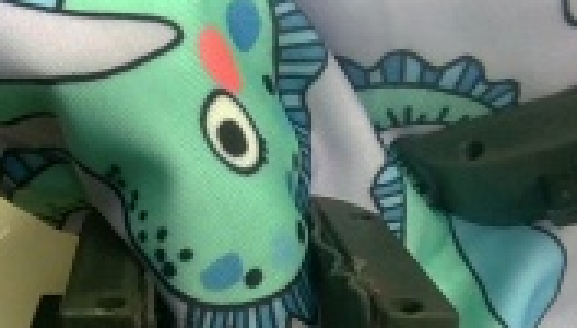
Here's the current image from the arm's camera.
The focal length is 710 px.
Question: What's the range from the camera to point (x=149, y=237)? A rough figure will do.
Answer: Approximately 7 cm.

Question: How far away from the viewer does point (x=21, y=227) sit? A rough figure will do.
Answer: Approximately 21 cm.

Question: Camera-wise, point (x=365, y=300) or point (x=499, y=119), which is closer?
Answer: Point (x=365, y=300).

Question: At what distance from the camera does point (x=231, y=21) appear? A rough figure will do.
Answer: Approximately 8 cm.

Question: does point (x=155, y=267) sit further than 10 cm away from the lens
Return a boolean.
Answer: False

Question: Check whether the distance from the camera to point (x=257, y=280) is below 4.7 cm. Return a boolean.
Answer: False

Question: Point (x=149, y=237) and point (x=231, y=21): distance? A rough figure will do.
Answer: Approximately 3 cm.

